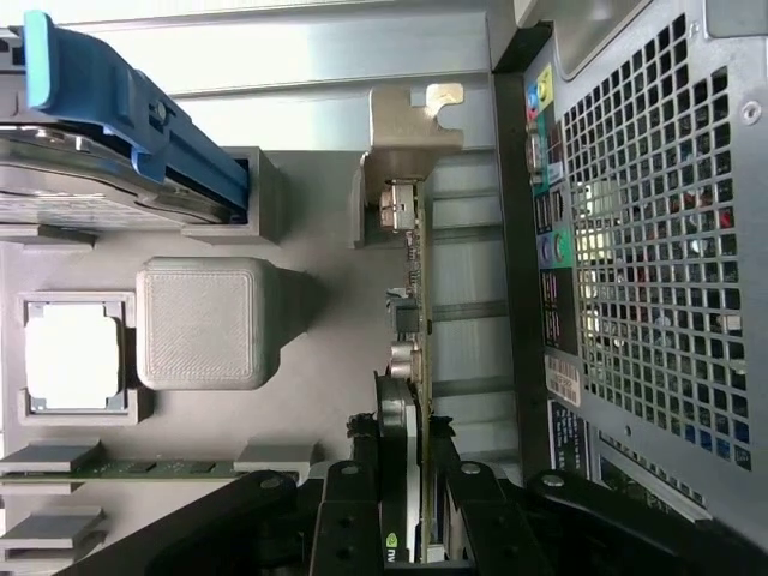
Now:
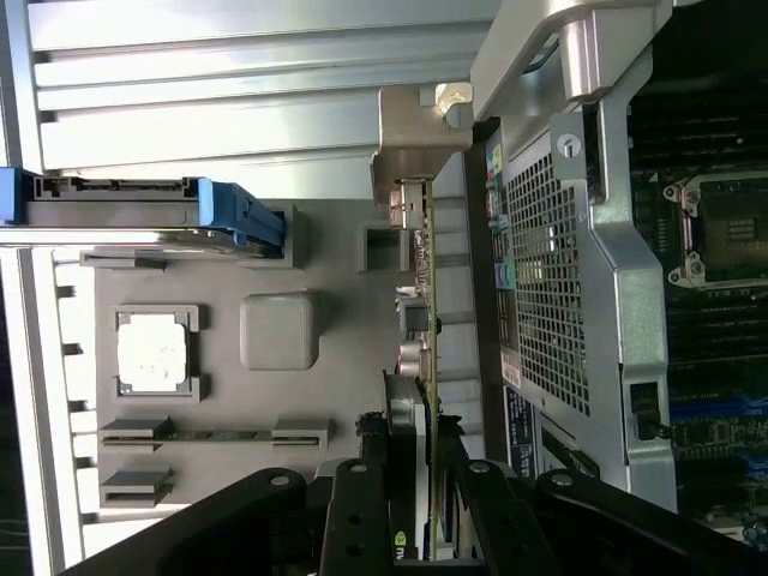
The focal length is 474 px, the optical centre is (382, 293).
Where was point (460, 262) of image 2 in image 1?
[487, 235]
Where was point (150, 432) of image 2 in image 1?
[67, 466]
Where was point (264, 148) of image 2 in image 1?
[228, 84]
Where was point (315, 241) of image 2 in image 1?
[294, 207]
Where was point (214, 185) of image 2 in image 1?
[51, 32]
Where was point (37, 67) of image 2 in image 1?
out of view
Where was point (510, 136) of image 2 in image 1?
[569, 45]
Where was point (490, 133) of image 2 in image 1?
[532, 56]
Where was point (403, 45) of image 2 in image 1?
out of view
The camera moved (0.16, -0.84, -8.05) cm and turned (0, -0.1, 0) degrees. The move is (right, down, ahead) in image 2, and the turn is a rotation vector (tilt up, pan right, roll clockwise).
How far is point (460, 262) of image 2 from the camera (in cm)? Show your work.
Same point in image 1: (487, 235)
Lens distortion: small
Corrected for the turn = (487, 235) rotated by (0, 0.1, 0) degrees = (488, 235)
Shift in x = 488 - 460 = 28 px
Pixels from centre = 488 - 382 = 106 px
Depth = (focal length * move right - pixels from centre * move ahead) / shift = (474 * 0.16 - 106 * (-8.05)) / 28 = (75.84 - (-853.3)) / 28 = 929.14 / 28 = 33.2 cm
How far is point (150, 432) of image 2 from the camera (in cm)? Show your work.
Same point in image 1: (67, 466)
Lens distortion: small
Corrected for the turn = (67, 466) rotated by (0, 0.1, 0) degrees = (68, 466)
Shift in x = 68 - 150 = -82 px
Pixels from centre = 68 - 382 = -314 px
Depth = (focal length * move right - pixels from centre * move ahead) / shift = (474 * 0.16 - (-314) * (-8.05)) / (-82) = (75.84 - 2527.7) / (-82) = -2451.86 / (-82) = 29.9 cm
